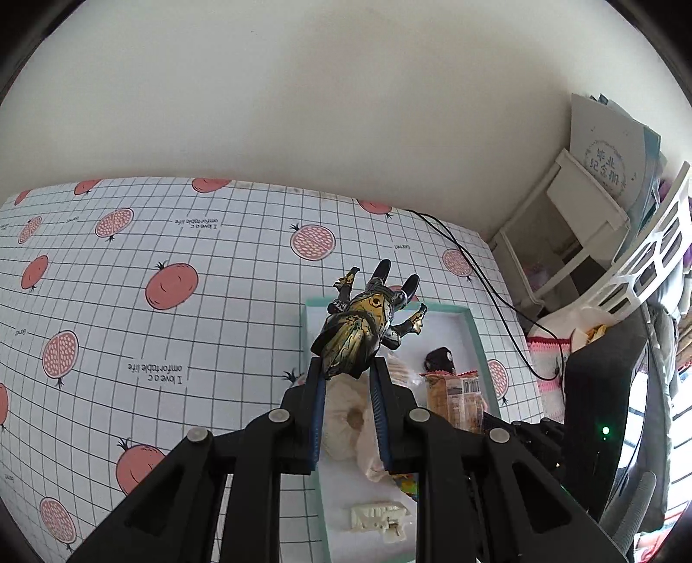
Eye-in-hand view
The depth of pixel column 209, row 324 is 27.0 centimetres.
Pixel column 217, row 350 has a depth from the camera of 25.7 centimetres.
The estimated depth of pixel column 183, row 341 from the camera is 24.6 centimetres.
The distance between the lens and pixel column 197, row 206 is 35.7 centimetres.
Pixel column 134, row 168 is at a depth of 35.9 centimetres.
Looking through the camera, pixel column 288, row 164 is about 45.5 centimetres away.
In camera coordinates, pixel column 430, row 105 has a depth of 38.7 centimetres.
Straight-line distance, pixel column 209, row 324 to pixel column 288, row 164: 33.2 centimetres.
